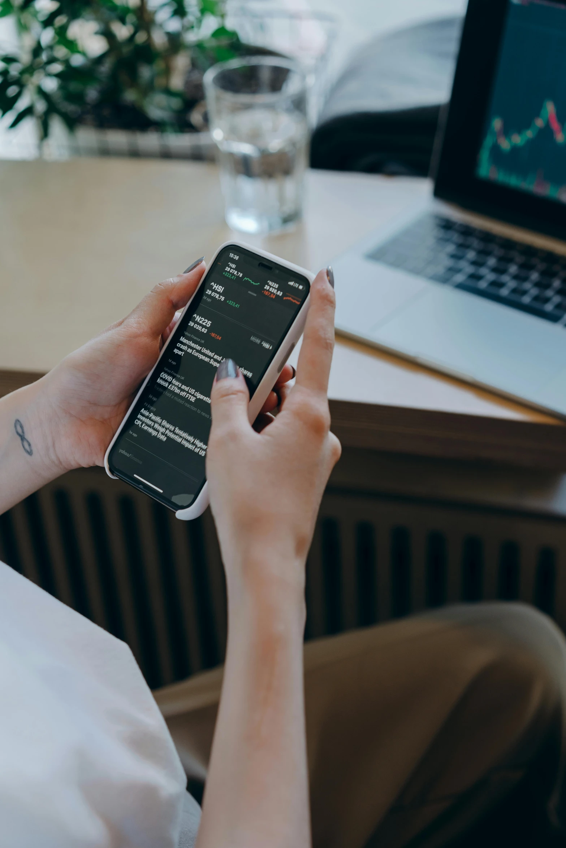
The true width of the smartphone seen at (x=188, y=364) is 0.057 m.
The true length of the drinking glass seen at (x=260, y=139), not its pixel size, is 0.118 m.
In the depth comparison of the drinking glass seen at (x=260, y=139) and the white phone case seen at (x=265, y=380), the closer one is the white phone case.
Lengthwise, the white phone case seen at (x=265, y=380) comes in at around 0.135 m.
